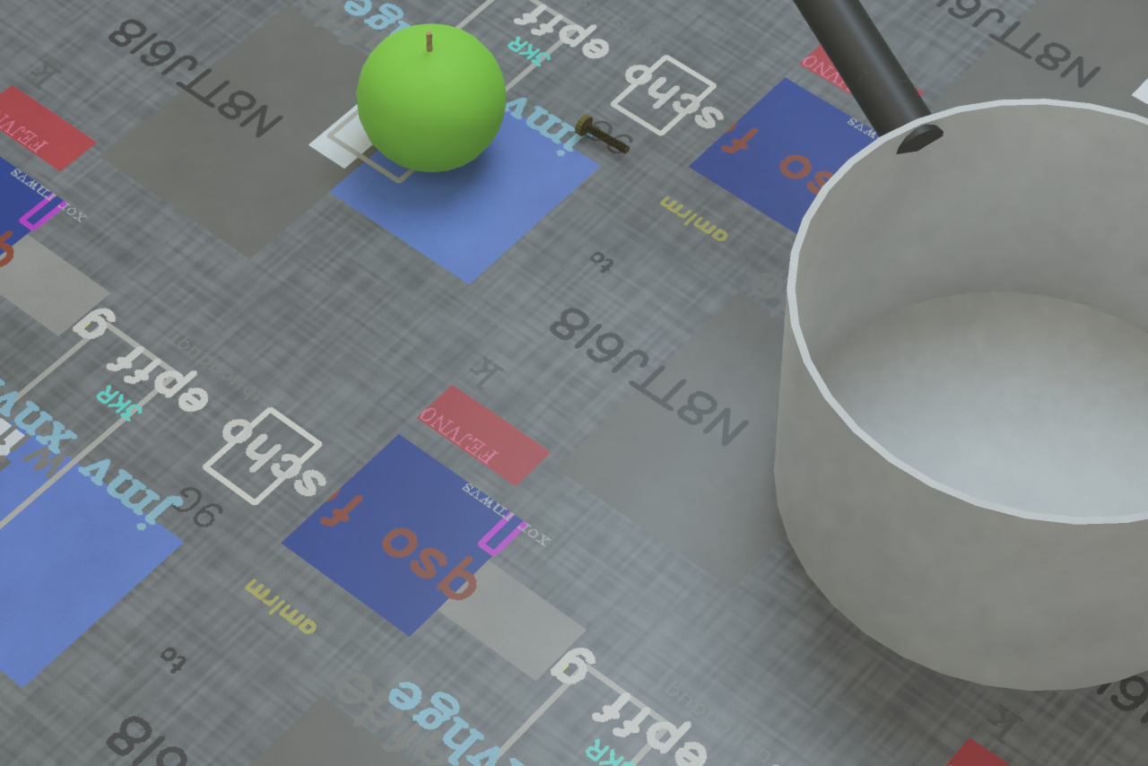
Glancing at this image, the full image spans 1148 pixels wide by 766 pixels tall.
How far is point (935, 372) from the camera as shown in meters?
1.199

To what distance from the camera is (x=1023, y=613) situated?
1070 mm

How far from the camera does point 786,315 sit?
3.574 ft

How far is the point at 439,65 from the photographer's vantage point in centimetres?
122.6

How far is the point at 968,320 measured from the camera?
1.215 metres

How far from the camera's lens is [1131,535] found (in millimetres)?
1028

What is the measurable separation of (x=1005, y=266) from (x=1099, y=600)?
0.197 metres

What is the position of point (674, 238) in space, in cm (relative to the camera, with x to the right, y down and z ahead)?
(4.3, -6.1, 124.6)

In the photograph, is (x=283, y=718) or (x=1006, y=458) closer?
(x=283, y=718)

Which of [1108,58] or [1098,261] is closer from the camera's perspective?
[1098,261]

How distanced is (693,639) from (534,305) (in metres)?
0.174

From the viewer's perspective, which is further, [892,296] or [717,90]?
[717,90]

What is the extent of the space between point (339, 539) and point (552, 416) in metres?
0.103

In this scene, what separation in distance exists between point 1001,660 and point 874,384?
146mm

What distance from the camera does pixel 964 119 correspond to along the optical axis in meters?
1.140

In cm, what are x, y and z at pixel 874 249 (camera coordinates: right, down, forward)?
(12.0, -5.3, 117.5)

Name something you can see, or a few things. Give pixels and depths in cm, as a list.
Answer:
- bolt (587, 127): 127.5 cm

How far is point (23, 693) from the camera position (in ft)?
3.629
